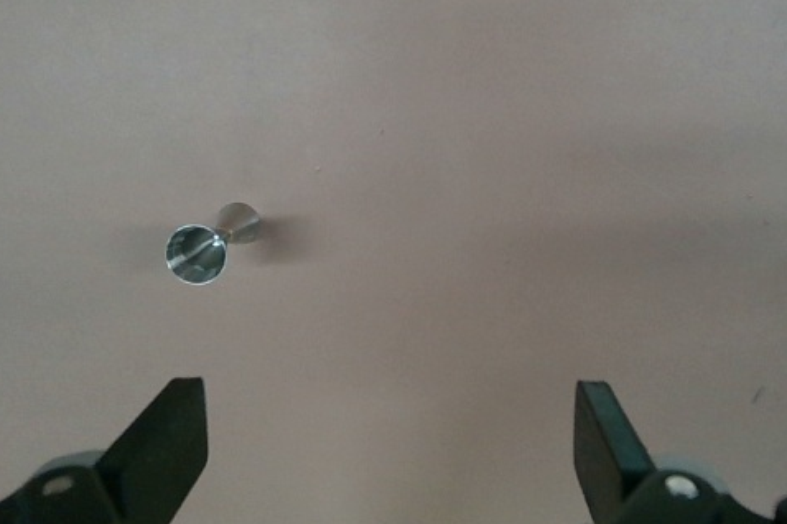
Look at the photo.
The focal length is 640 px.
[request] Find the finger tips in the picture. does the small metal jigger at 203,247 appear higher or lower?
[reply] In the picture, the small metal jigger at 203,247 appears higher than the finger tips.
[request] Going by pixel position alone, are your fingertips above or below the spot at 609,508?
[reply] The fingertips appear above the spot at 609,508 in the picture.
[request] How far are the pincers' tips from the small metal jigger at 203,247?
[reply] Around 0.367m to the small metal jigger at 203,247.
